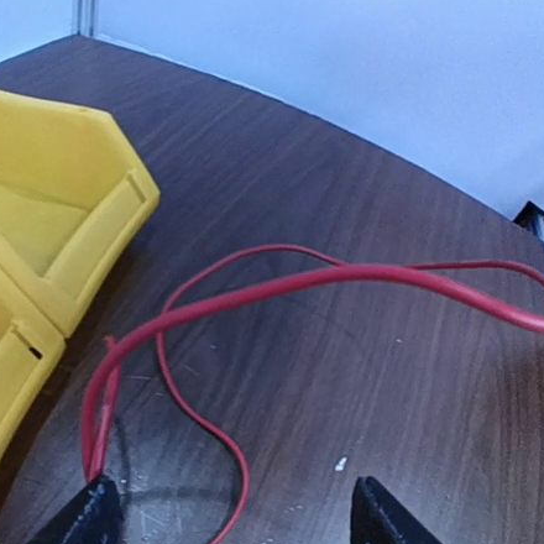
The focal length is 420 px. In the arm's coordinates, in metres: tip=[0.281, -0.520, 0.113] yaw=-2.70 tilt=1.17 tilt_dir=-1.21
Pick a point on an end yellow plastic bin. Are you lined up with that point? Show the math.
End yellow plastic bin: at (37, 178)
Spot straight below the gripper: (195, 542)
Error right in the picture ≈ -0.130 m
Error up in the picture ≈ 0.212 m
Picture right, in the arm's axes = (cos(yaw), sin(yaw)) = (cos(-2.70), sin(-2.70)) = (-0.904, -0.427)
Picture up, in the arm's axes = (-sin(yaw), cos(yaw)) = (0.427, -0.904)
Move = error right * picture right + error up * picture up = -0.130 * (-0.904, -0.427) + 0.212 * (0.427, -0.904) = (0.208, -0.136) m
Goal = tip + move = (0.281, -0.520) + (0.208, -0.136) = (0.489, -0.656) m
Length of the move = sqrt(0.208^2 + (-0.136)^2) = 0.249 m
Lined up (within 0.02 m)? 0.249 >= 0.02, so no
